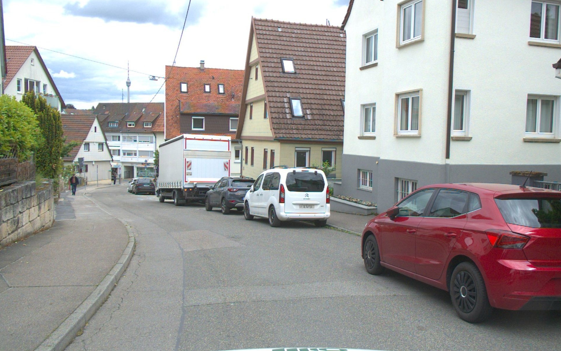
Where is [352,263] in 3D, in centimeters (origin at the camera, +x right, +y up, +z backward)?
(128, -150, -844)

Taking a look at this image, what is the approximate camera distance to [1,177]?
1040 centimetres

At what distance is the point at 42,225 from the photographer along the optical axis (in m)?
12.1

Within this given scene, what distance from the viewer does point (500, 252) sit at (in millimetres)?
4738

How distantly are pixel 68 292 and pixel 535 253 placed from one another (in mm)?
5363

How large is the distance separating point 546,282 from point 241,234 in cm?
891

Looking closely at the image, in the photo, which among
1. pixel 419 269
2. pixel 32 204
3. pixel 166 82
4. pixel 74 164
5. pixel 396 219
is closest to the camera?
pixel 419 269

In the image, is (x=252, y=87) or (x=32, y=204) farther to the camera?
(x=252, y=87)

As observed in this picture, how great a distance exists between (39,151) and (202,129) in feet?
100

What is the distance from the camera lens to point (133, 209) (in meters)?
24.6

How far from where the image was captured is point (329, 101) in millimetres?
26954

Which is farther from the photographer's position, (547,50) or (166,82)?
(166,82)

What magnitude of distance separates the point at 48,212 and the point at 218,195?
870 centimetres

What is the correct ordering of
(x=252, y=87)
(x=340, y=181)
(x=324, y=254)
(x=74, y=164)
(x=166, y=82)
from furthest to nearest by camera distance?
(x=74, y=164) → (x=166, y=82) → (x=252, y=87) → (x=340, y=181) → (x=324, y=254)

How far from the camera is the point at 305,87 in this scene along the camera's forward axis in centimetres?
2702

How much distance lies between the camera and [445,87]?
13.7 metres

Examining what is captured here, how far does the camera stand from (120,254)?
29.7 ft

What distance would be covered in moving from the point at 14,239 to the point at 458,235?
8.67 m

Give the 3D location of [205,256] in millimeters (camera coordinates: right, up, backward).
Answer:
(-1470, -1517, -9321)

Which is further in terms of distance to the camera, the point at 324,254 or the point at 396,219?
the point at 324,254

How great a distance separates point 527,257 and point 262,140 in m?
24.4

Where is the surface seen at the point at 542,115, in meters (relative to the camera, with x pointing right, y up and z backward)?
(8.35, 1.83, -14.99)

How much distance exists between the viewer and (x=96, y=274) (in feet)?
23.2
